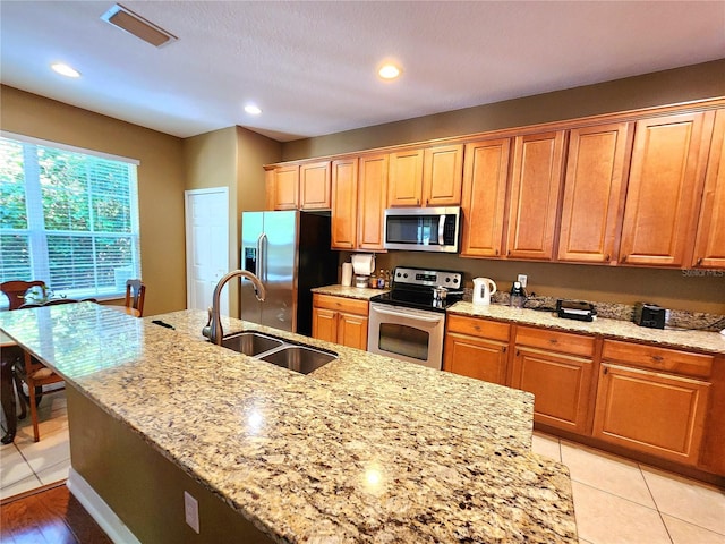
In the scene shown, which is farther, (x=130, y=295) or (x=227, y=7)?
(x=130, y=295)

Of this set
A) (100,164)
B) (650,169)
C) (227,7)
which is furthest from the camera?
(100,164)

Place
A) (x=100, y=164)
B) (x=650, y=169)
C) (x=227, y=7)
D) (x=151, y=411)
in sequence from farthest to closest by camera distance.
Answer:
1. (x=100, y=164)
2. (x=650, y=169)
3. (x=227, y=7)
4. (x=151, y=411)

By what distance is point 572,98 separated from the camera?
2549mm

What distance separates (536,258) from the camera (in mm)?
2555

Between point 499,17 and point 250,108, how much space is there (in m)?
2.34

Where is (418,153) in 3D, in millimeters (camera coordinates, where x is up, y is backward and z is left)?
(1134, -2998, -537)

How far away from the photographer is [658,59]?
6.93ft

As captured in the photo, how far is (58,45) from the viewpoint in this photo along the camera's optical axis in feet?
7.18

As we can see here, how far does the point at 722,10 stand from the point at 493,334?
2.21m

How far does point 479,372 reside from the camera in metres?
2.50

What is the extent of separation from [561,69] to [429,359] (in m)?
2.40

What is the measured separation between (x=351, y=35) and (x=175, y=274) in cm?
376

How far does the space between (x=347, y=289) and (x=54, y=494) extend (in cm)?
251

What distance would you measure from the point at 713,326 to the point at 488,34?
8.22 ft

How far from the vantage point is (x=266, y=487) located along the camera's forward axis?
1.93ft

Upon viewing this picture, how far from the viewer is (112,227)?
12.1 feet

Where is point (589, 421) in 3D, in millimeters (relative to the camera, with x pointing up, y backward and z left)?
(-1037, -2180, -1581)

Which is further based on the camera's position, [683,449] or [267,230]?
[267,230]

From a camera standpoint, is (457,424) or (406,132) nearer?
(457,424)

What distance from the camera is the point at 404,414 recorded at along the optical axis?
887 millimetres

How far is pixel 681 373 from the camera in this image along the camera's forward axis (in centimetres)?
190

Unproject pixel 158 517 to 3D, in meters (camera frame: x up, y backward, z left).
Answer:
(-0.94, -1.20, 0.78)
